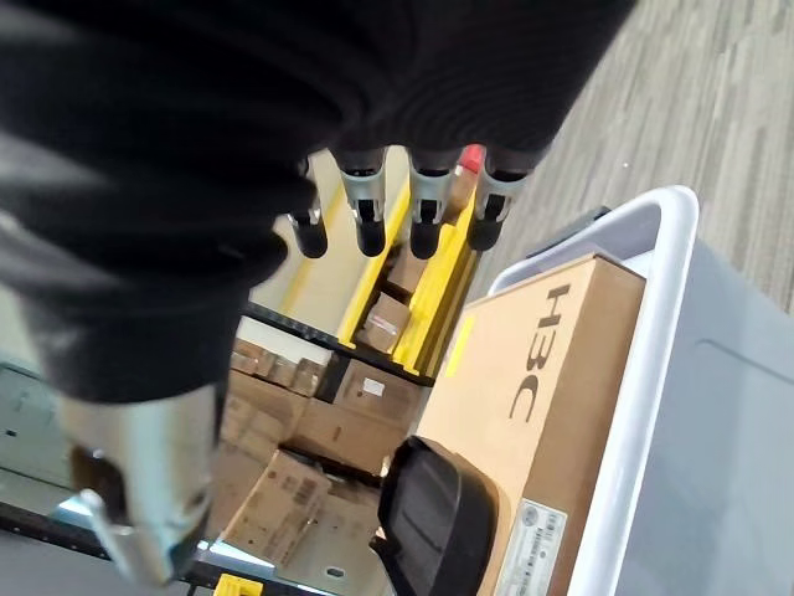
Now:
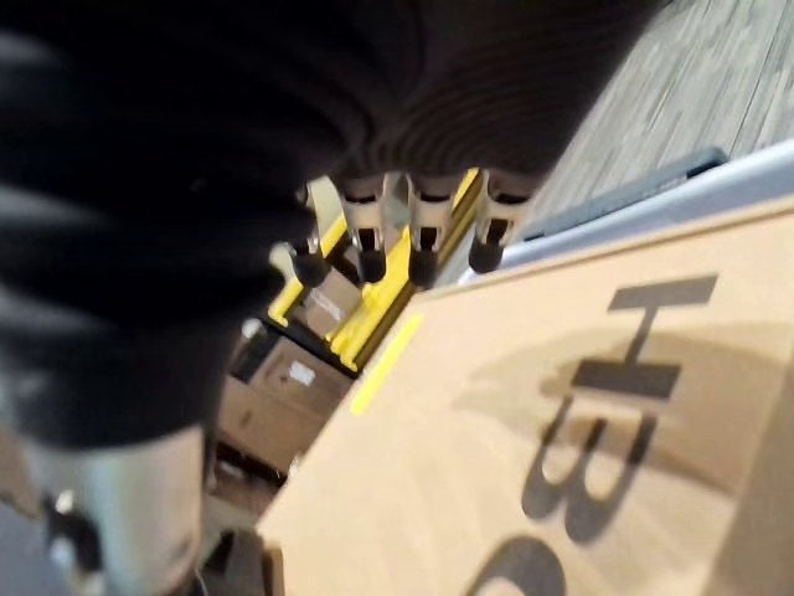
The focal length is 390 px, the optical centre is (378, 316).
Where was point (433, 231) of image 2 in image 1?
moved
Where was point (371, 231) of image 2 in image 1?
moved
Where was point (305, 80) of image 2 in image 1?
on the gripper
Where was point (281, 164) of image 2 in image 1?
on the gripper
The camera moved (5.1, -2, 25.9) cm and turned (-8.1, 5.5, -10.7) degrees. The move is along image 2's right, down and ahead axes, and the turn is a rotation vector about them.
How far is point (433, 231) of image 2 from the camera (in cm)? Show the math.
Same point in image 1: it moved, so can't triangulate
Depth by eye: about 18.4 cm
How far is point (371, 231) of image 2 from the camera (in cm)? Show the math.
Same point in image 1: it moved, so can't triangulate
Depth by eye: about 18.8 cm
